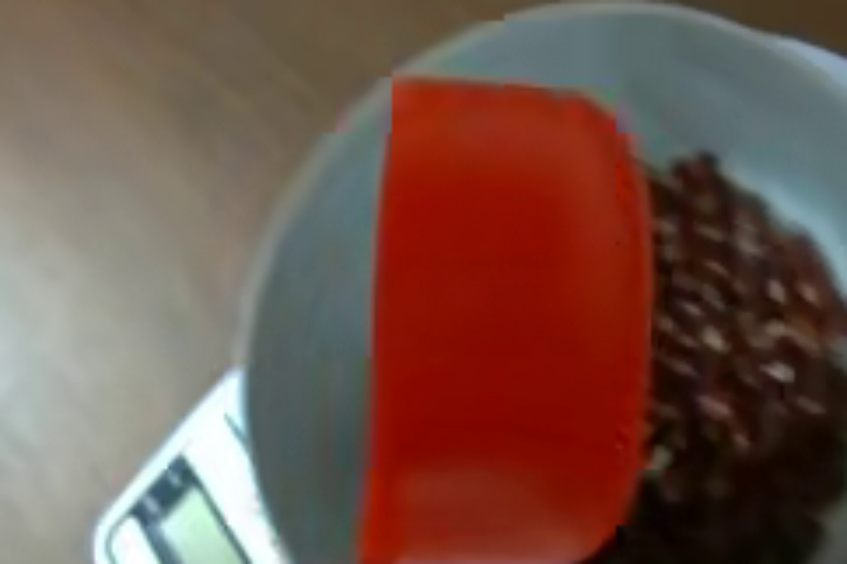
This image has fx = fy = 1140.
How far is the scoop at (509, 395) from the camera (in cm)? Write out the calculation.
Physical size ≈ 2.5 cm
Endpoints: (372, 385), (644, 405)
Apparent size = √((644 − 372)² + (405 − 385)²) = 273 px
Depth = focal length × physical size ÷ apparent size = 1140 × 2.5 ÷ 273 = 10.4 cm
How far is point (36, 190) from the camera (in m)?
0.370
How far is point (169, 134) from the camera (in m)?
0.348
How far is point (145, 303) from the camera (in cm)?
33.9
